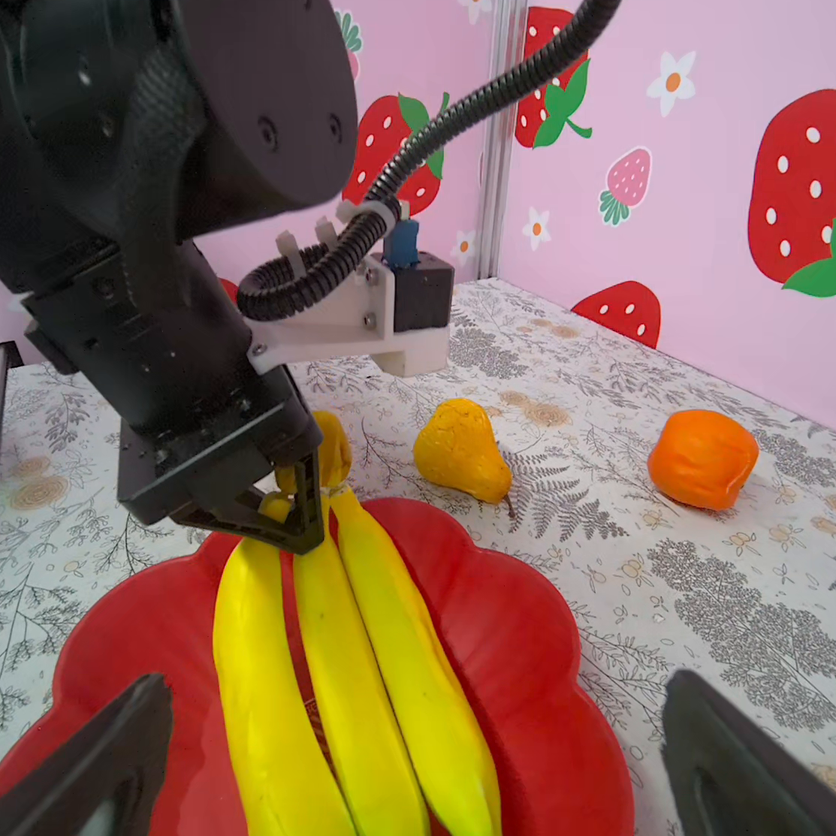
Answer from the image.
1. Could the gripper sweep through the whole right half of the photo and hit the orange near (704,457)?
Yes.
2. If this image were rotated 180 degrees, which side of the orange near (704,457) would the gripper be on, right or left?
Right.
